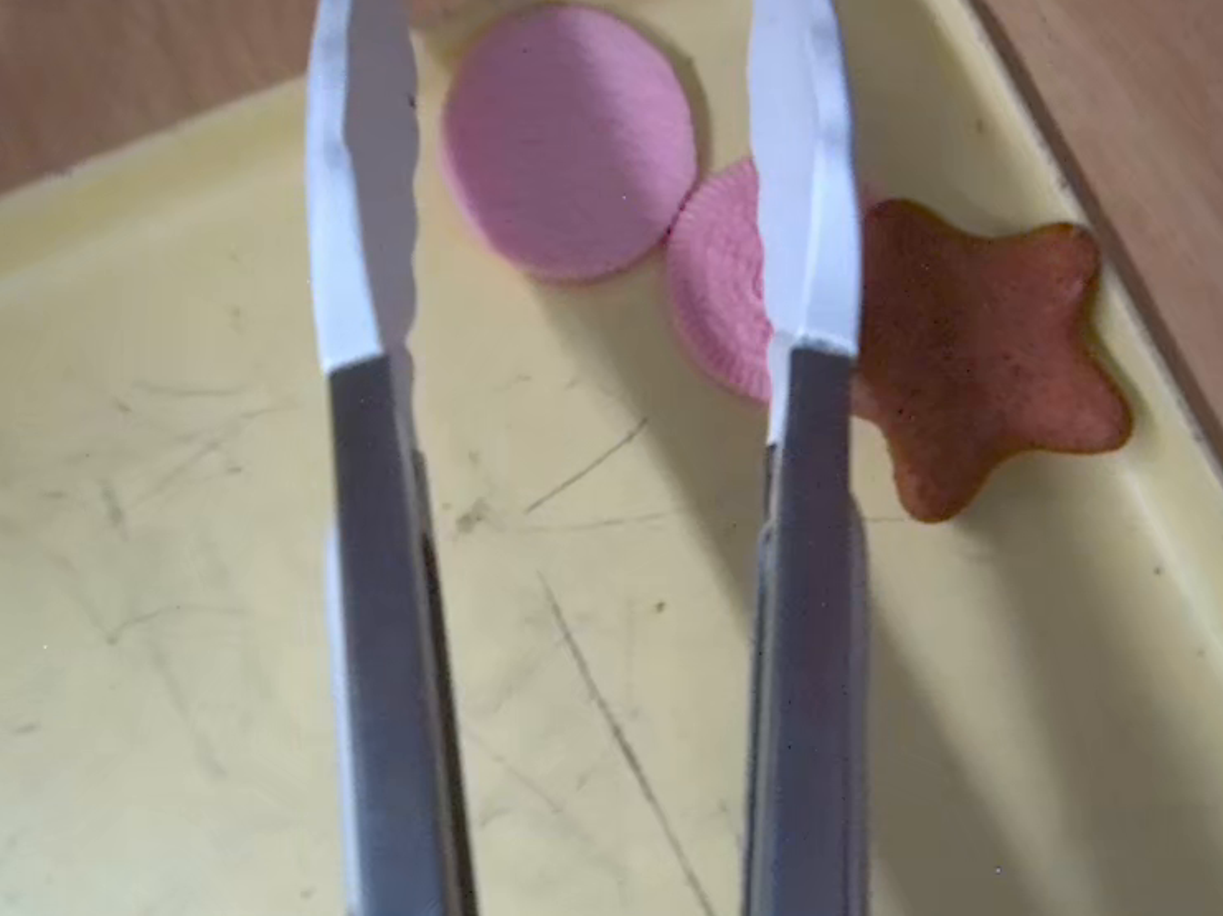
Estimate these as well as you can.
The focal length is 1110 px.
[INFO] the round pink cookie located at x=565, y=122 measured width: 4.4cm
